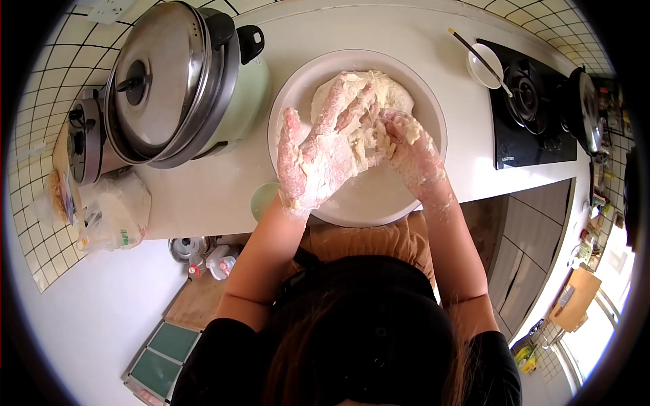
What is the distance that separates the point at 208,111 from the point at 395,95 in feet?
1.08

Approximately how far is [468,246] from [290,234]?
262 millimetres

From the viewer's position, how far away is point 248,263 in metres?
0.28

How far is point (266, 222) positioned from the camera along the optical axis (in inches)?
10.65

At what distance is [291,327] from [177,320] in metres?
1.26

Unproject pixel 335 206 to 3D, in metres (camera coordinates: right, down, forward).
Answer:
(0.029, 0.013, 0.445)

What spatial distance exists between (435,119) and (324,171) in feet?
0.88

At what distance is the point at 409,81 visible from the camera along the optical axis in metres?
0.33

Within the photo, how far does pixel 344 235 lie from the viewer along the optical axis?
384 millimetres

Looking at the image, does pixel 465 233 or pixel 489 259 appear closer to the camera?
pixel 465 233

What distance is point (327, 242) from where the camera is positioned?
1.251 ft

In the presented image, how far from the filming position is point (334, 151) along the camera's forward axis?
9.40 inches

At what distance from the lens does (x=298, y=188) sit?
8.72 inches

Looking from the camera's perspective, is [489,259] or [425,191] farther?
[489,259]

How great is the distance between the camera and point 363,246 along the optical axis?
0.36m

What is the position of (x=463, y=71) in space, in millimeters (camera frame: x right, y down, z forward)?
(373, -340, 373)

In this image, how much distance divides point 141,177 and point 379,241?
0.77 m

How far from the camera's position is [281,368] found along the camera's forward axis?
0.13m

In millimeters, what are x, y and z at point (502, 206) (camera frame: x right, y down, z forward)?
(1310, 41, 1090)

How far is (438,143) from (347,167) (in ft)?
0.77
